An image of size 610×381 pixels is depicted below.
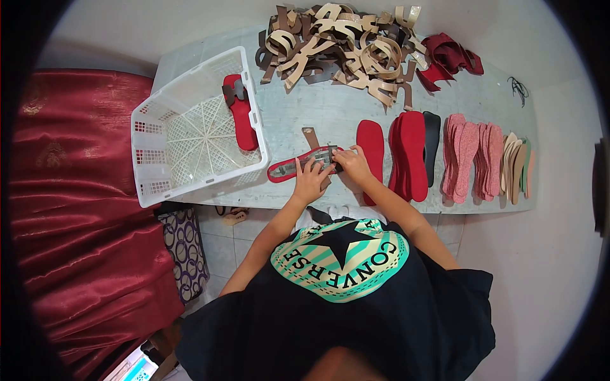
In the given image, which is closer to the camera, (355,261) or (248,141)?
(355,261)

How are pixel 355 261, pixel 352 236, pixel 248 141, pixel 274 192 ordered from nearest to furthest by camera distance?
1. pixel 355 261
2. pixel 352 236
3. pixel 248 141
4. pixel 274 192

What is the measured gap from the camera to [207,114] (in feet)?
1.88

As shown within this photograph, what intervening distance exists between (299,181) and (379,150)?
248mm

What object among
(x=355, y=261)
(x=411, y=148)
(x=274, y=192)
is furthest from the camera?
(x=274, y=192)

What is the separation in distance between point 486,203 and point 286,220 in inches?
28.98

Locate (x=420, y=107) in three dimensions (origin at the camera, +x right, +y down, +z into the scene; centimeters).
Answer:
(36.3, -26.7, 52.8)

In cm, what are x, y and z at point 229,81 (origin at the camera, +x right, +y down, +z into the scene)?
(-23.9, -31.8, 48.1)

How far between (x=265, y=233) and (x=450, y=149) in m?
0.58

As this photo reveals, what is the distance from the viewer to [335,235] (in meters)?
0.27

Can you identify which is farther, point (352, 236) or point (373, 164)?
point (373, 164)

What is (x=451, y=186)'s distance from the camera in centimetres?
51.0

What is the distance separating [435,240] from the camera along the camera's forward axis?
281 millimetres

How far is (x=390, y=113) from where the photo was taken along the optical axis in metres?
0.54

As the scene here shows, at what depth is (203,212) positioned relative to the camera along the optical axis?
138.9 centimetres

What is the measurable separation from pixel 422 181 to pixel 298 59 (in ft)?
1.67

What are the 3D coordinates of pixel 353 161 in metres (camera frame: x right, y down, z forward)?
(0.108, -0.067, 0.479)

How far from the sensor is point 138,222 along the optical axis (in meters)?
0.66

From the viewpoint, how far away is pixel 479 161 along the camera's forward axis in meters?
0.49

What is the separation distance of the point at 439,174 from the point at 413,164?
18.2 cm

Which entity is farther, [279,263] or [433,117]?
[433,117]

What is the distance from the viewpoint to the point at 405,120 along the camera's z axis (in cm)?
46.4

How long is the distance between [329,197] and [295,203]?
4.77 inches
